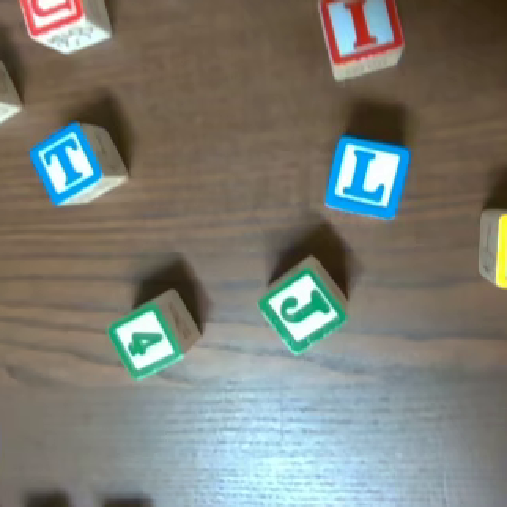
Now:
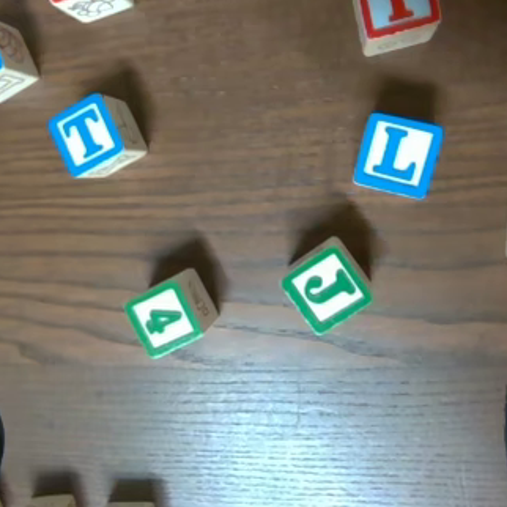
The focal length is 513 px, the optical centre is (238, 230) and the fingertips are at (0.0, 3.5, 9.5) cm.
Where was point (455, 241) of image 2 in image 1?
[429, 259]
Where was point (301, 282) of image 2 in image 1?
[277, 303]
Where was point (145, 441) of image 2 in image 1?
[133, 461]
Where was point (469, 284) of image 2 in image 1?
[444, 300]
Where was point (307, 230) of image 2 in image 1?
[285, 251]
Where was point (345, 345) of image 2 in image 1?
[325, 363]
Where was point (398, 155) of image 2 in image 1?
[367, 178]
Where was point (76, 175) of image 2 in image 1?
[58, 202]
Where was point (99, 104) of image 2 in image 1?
[78, 133]
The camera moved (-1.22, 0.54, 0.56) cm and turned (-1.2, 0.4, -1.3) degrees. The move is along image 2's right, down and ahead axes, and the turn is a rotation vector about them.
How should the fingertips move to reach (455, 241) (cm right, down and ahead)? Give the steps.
In image 1: (429, 259)
Lens distortion: small
Corrected for the turn = (429, 259) rotated by (1.2, -0.4, 1.3) degrees = (424, 252)
Disparity in x = 424 - 455 = -31 px
Pixels from centre = 424 - 238 = 186 px
Depth = (focal length * move right - pixels from centre * move ahead) / disparity = (513 * (-1.22) - 186 * 0.56) / (-31) = (-625.86 - 104.16) / (-31) = -730.02 / (-31) = 23.5 cm
Right of the camera = (x - centre x) * depth / focal length = (455 - 238) * 23.5 / 513 = 9.9 cm
Down from the camera = (y - centre y) * depth / focal length = (241 - 230) * 23.5 / 513 = 0.5 cm
From the fingertips = (right, down, depth) - fingertips = (9.9, 0.5, 23.5) - (0.0, 3.5, 9.5) = (9.9, -3.0, 14.0) cm
Between the fingers? no
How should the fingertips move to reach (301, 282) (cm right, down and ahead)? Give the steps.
In image 1: (277, 303)
Lens distortion: small
Corrected for the turn = (277, 303) rotated by (1.2, -0.4, 1.3) degrees = (272, 293)
Disparity in x = 272 - 301 = -29 px
Pixels from centre = 272 - 238 = 34 px
Depth = (focal length * move right - pixels from centre * move ahead) / disparity = (513 * (-1.22) - 34 * 0.56) / (-29) = (-625.86 - 19.04) / (-29) = -644.9 / (-29) = 22.2 cm
Right of the camera = (x - centre x) * depth / focal length = (301 - 238) * 22.2 / 513 = 2.7 cm
Down from the camera = (y - centre y) * depth / focal length = (282 - 230) * 22.2 / 513 = 2.3 cm
From the fingertips = (right, down, depth) - fingertips = (2.7, 2.3, 22.2) - (0.0, 3.5, 9.5) = (2.7, -1.2, 12.7) cm
Between the fingers? no
